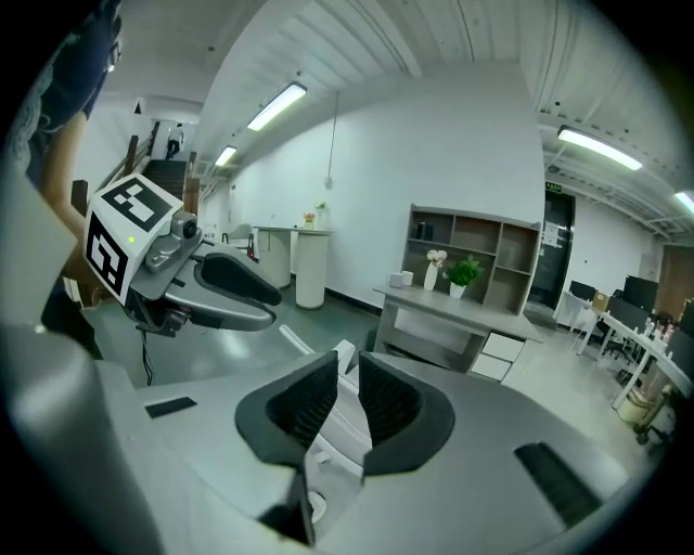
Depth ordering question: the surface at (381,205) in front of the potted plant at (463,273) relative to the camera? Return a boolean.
False
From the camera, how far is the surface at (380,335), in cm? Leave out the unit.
112.6
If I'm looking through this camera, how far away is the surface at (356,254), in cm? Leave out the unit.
161.7
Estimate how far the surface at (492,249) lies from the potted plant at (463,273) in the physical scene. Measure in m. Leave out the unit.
0.336
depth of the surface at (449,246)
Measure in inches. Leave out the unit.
39.7
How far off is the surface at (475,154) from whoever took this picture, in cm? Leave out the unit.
84.0
